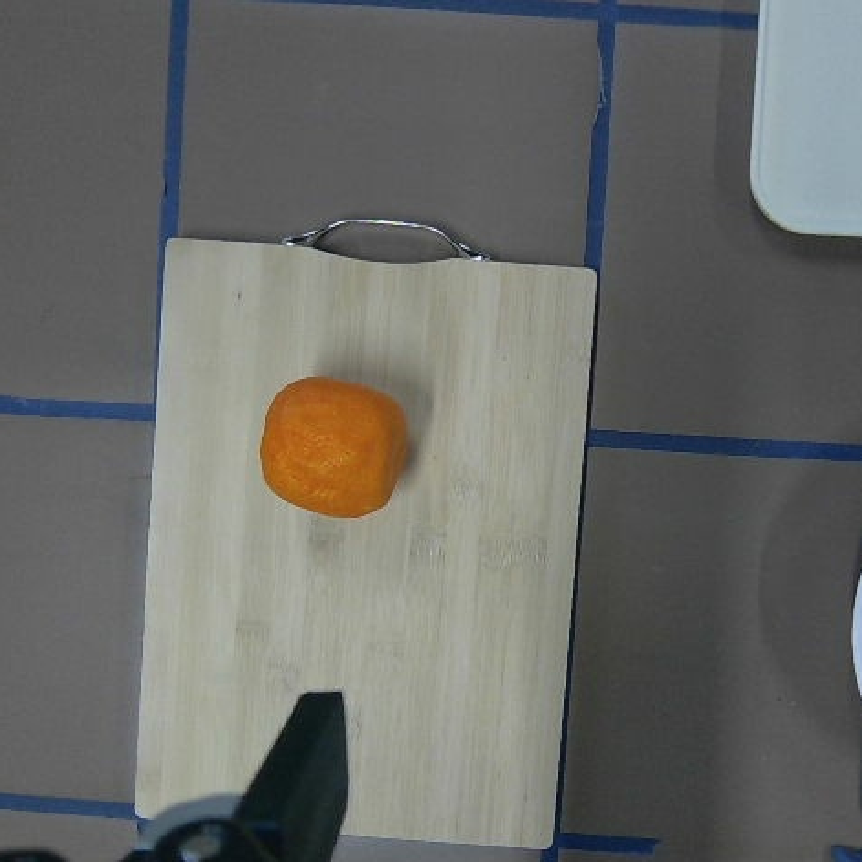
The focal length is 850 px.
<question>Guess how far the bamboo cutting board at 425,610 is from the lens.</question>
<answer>around 48.4 centimetres</answer>
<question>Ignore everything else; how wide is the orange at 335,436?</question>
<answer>around 7.0 centimetres</answer>
